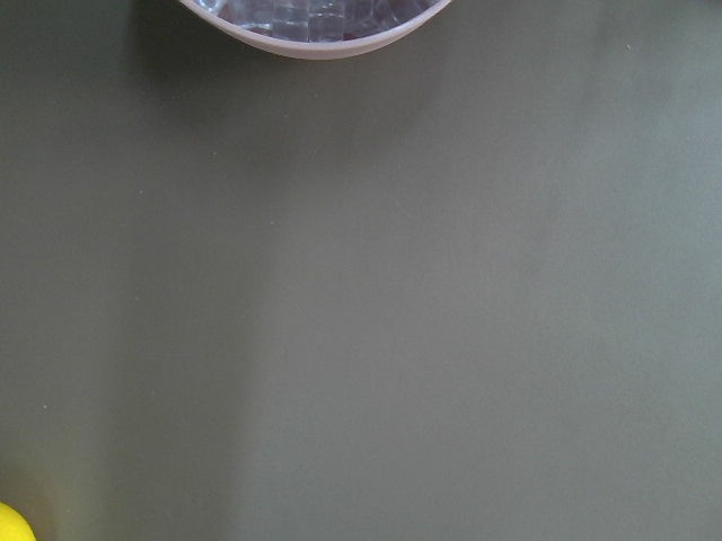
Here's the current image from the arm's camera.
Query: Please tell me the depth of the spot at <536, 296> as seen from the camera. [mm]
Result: 358mm
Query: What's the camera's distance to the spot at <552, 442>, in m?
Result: 0.366m
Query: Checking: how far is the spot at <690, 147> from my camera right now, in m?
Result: 0.357m
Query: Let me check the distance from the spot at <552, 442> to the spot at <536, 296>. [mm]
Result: 104mm
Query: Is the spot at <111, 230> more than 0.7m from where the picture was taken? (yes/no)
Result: no
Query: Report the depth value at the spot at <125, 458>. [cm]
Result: 34.9cm
